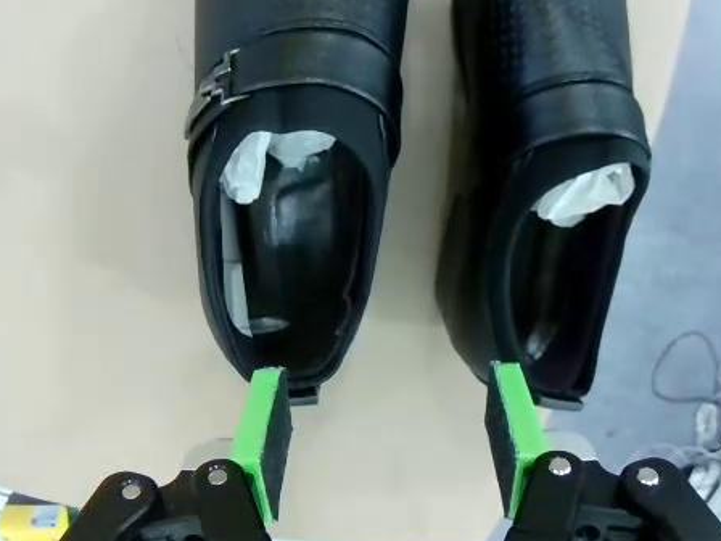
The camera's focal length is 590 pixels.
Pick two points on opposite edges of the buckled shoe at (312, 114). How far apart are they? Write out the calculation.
True span: about 7.6 cm
Edges: (190, 106), (400, 121)
Span in the image = sqrt((400 - 190)^2 + (121 - 106)^2) = 211 px
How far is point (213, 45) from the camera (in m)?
0.209
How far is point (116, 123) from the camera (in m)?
0.259
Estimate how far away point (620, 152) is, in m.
0.201
